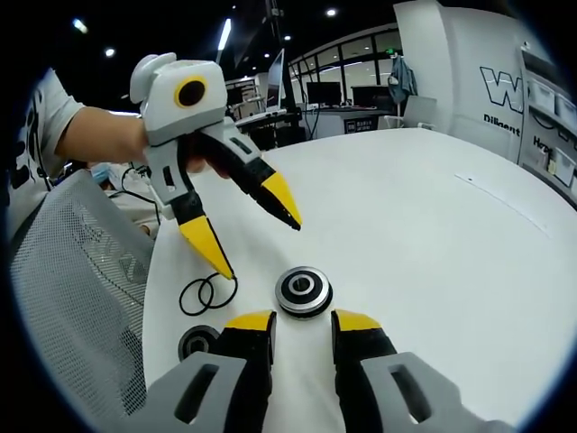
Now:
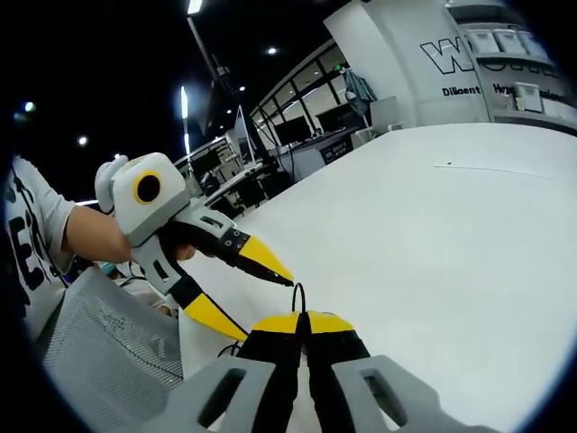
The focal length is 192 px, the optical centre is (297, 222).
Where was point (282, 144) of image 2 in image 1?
[309, 102]
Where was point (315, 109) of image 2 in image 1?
[352, 81]
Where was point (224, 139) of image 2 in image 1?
[252, 80]
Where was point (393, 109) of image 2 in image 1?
[430, 110]
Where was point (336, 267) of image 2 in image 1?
[337, 230]
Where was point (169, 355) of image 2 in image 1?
[136, 277]
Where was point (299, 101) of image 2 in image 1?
[340, 68]
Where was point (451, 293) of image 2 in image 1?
[442, 298]
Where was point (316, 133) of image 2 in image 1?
[346, 102]
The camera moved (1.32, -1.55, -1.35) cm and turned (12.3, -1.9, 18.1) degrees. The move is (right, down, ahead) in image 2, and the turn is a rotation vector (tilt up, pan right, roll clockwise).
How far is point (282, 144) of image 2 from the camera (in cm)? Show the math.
Match in image 1: (309, 102)
Lens distortion: too large to triangulate
Depth ≈ 255.1 cm
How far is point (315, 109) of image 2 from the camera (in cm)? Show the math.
Match in image 1: (352, 81)
Lens distortion: too large to triangulate
Depth ≈ 338.4 cm
